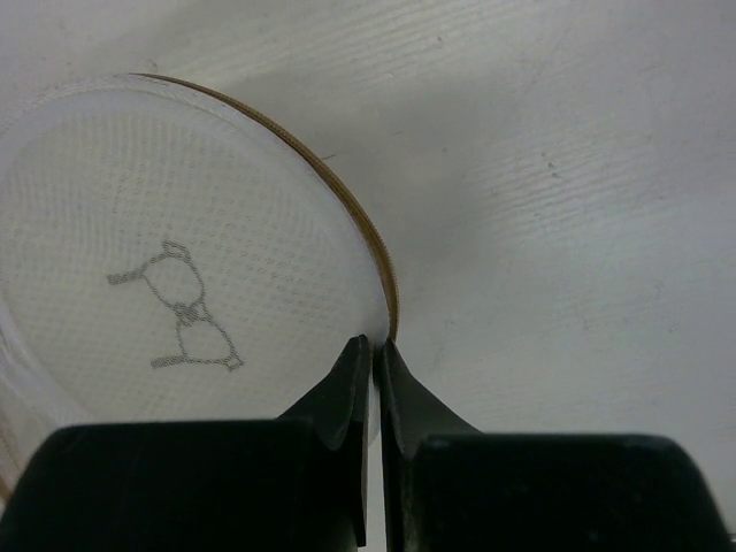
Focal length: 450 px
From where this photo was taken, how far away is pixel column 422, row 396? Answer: approximately 9.6 cm
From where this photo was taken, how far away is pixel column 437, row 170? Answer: approximately 19.5 cm
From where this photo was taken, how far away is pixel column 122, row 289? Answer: approximately 15.9 cm
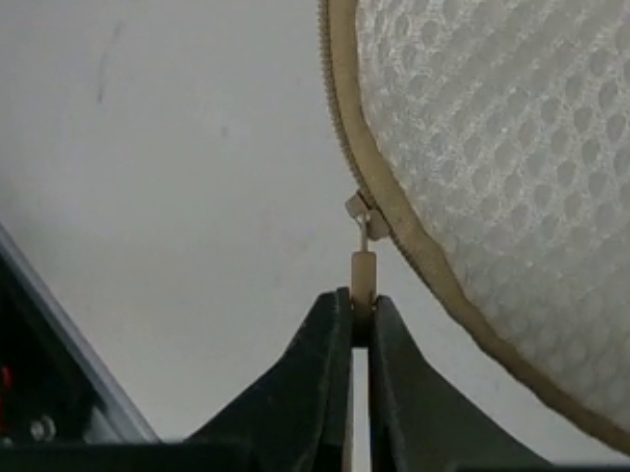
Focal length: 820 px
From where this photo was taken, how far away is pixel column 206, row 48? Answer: approximately 35.8 cm
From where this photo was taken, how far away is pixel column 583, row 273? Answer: approximately 12.7 cm
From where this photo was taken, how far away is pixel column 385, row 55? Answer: approximately 13.3 cm
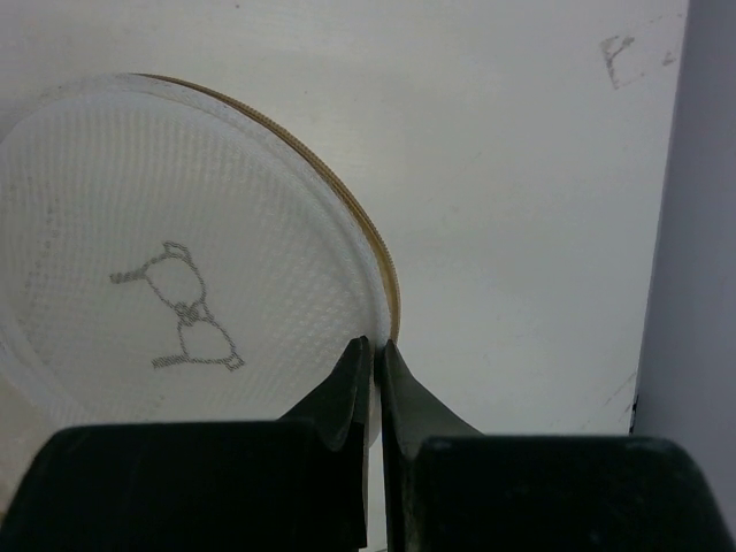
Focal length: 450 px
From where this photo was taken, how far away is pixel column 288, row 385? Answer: approximately 16.4 cm
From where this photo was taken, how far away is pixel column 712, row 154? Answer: approximately 45.5 cm
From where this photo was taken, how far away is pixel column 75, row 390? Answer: approximately 17.5 cm
